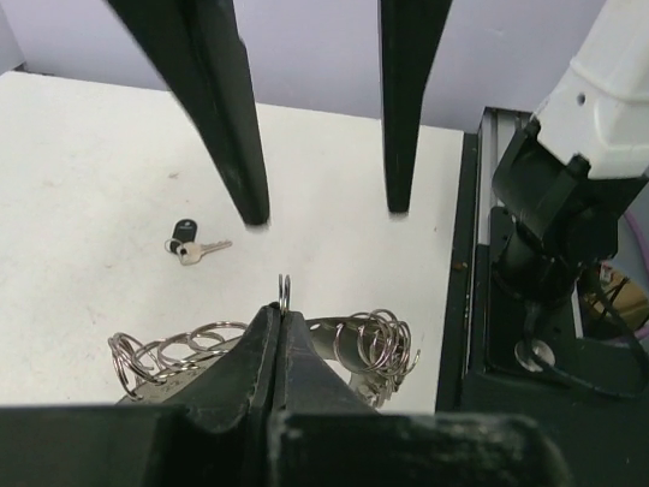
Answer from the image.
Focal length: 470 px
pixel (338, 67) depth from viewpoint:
65.4 centimetres.
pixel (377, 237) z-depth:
47.7 centimetres.
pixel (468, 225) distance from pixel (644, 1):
26.0 centimetres.
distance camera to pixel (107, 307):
40.5 centimetres.
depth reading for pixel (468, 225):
49.5 centimetres.
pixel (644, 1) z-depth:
25.9 centimetres.
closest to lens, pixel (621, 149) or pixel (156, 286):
Pixel (621, 149).
